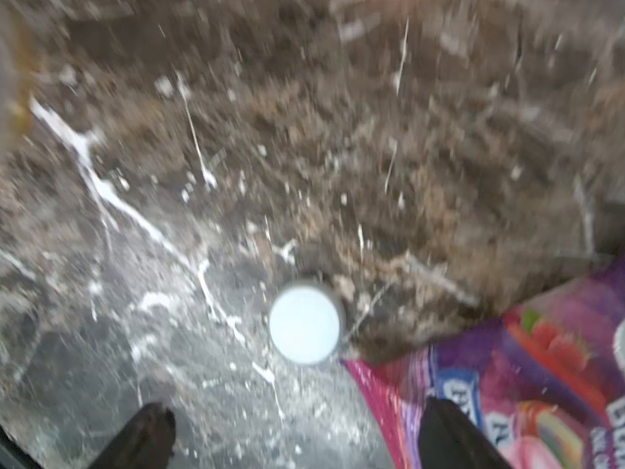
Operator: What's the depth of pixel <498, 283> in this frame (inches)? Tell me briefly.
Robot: Relative to the camera, pixel <498, 283> sits at a depth of 8.1 in.
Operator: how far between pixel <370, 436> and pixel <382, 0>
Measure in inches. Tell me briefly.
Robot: From pixel <370, 436> to pixel <382, 0> it is 8.4 in.
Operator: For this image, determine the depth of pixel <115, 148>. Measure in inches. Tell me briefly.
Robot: Seen from the camera, pixel <115, 148> lies at a depth of 9.0 in.
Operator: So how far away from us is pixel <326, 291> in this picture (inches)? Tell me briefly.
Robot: Pixel <326, 291> has a depth from the camera of 8.5 in.
